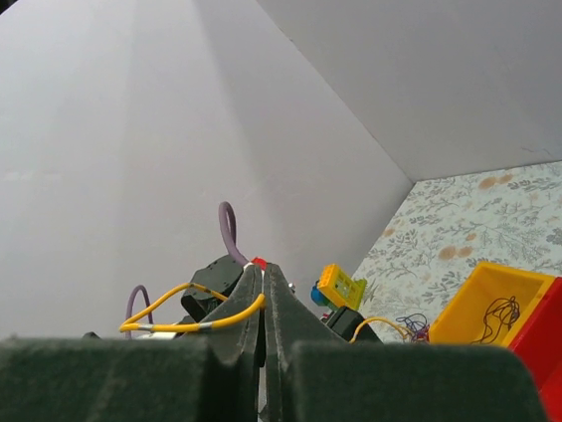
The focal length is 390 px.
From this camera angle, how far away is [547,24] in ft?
1.982

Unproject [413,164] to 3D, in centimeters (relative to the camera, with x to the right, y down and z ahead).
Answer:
(35.4, -12.3, 106.2)

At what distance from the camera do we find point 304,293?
1.005 meters

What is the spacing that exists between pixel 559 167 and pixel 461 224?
0.203 m

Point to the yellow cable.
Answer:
[191,326]

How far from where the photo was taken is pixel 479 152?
88.5 centimetres

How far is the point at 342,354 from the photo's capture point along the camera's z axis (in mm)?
33

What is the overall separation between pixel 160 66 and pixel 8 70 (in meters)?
0.294

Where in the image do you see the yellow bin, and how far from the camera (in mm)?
[492,299], 616 mm

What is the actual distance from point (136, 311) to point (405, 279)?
0.586 m

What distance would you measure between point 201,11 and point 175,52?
11.7cm

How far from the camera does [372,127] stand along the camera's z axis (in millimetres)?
1044

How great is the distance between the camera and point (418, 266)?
33.18 inches

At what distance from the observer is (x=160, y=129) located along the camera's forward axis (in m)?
0.864

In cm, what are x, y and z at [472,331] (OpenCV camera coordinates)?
(30.1, 19.0, 61.3)

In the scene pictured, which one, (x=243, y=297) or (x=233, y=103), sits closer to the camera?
(x=243, y=297)

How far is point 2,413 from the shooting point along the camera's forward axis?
0.096ft

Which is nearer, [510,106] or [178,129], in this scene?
[510,106]
